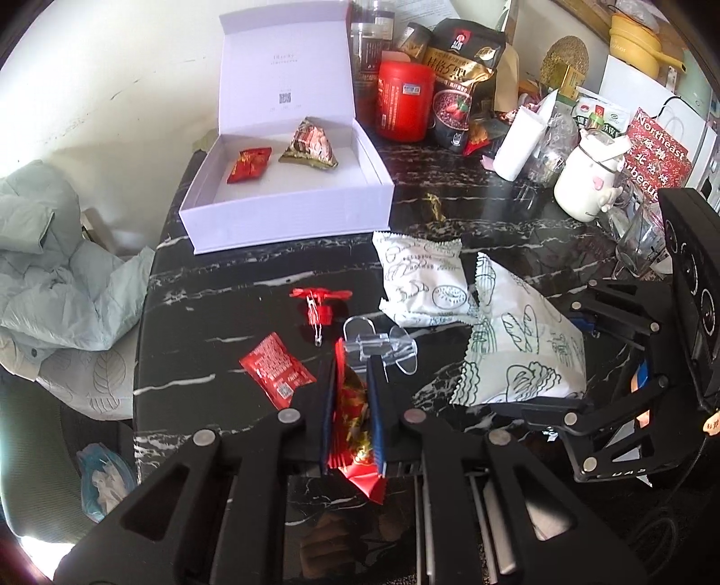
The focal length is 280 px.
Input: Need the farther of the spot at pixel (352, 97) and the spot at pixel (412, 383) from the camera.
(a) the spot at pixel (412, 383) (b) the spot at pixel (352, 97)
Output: b
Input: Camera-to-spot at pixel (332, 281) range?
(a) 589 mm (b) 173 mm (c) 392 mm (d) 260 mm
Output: d
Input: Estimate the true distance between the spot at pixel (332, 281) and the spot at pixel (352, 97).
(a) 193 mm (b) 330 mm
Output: b
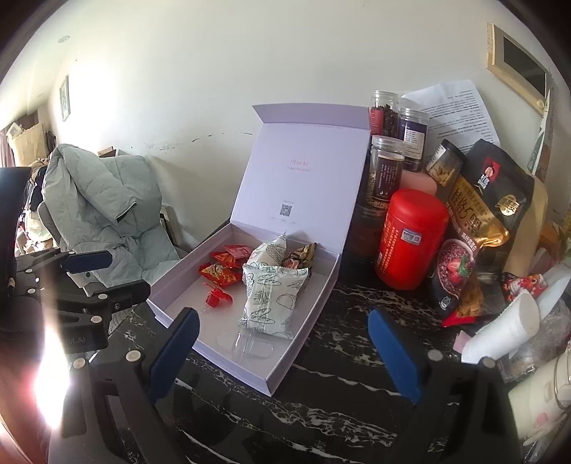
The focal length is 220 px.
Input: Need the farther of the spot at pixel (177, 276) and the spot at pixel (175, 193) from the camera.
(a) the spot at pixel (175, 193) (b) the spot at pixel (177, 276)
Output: a
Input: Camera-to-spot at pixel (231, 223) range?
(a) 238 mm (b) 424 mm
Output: b
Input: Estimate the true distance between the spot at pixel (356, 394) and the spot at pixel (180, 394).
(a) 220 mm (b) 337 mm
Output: a
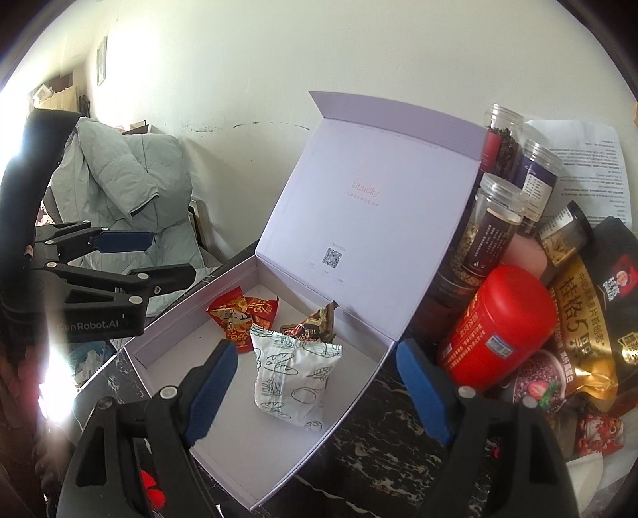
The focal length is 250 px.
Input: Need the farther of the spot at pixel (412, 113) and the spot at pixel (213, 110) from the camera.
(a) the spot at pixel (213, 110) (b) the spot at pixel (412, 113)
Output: a
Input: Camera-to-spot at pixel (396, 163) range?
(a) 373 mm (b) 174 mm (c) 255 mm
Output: c
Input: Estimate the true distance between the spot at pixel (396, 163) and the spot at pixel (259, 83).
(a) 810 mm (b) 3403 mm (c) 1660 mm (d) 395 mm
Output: d
